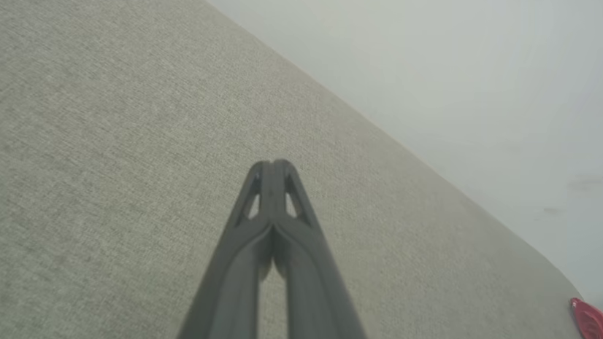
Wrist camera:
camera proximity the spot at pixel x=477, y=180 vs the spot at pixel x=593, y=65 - The spot at pixel x=593, y=65.
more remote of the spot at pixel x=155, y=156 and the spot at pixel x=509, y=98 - The spot at pixel x=509, y=98.
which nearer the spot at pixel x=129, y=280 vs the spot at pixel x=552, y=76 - The spot at pixel x=129, y=280.
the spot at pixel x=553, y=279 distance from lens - 555 mm.
